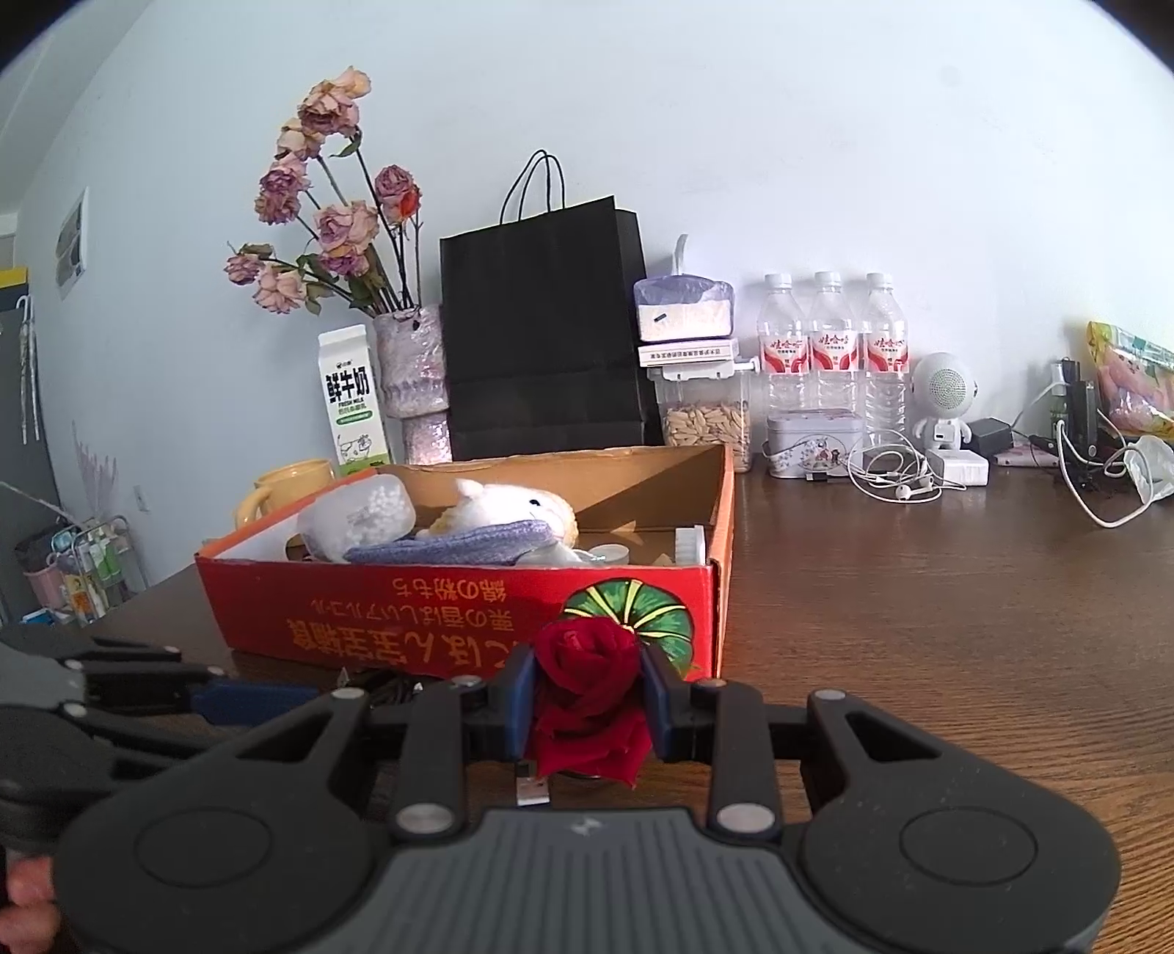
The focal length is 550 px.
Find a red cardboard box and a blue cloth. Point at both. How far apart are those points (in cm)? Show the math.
Red cardboard box: at (425, 621), depth ≈ 24.8 cm
Blue cloth: at (499, 544), depth ≈ 24.4 cm
Offset in the image plane ≈ 5.2 cm
Depth offset = 24.8 − 24.4 = 0.4 cm
Total distance = √(offset in the image plane² + depth offset²) = √(5.2² + 0.4²) = 5.2 cm
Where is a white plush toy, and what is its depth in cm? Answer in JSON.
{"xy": [483, 505], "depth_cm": 29.0}
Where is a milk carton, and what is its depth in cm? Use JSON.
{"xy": [344, 359], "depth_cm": 65.6}
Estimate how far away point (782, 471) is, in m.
0.55
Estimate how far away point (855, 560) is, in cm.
34.7
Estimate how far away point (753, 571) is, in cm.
35.4
